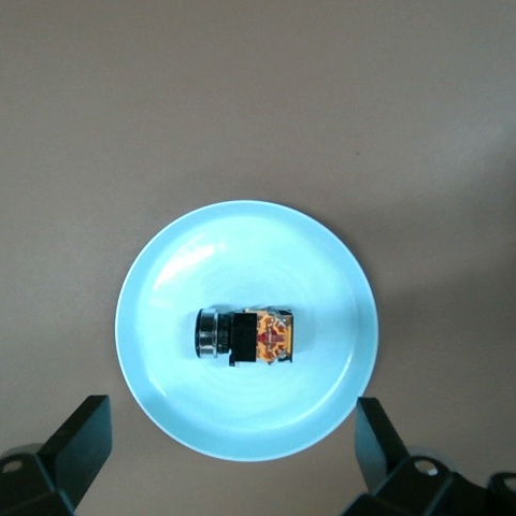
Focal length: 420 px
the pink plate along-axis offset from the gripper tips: Not in frame.
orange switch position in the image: (247, 335)
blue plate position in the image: (165, 321)
